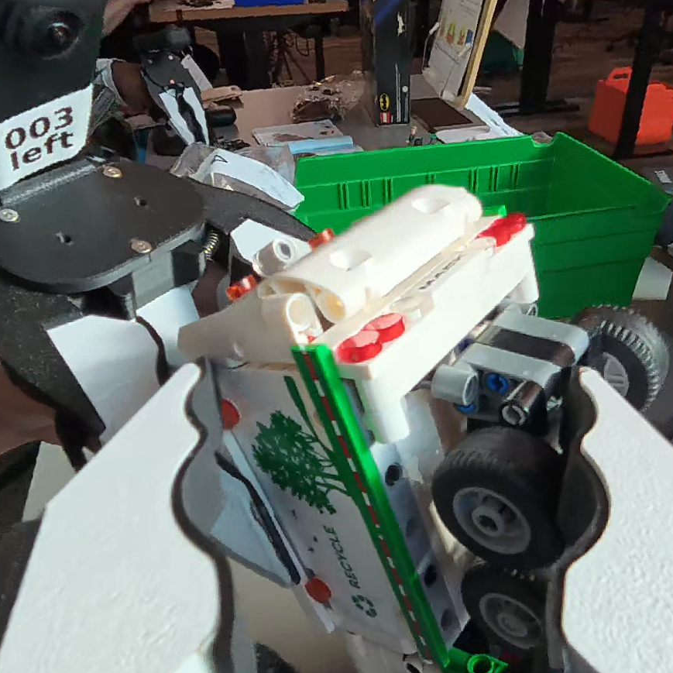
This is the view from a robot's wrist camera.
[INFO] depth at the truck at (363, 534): 0.144 meters
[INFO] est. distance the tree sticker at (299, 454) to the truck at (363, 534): 0.025 meters
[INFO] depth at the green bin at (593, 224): 0.498 meters
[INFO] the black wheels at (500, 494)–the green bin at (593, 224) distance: 0.437 meters
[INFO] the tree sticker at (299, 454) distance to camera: 0.146 meters
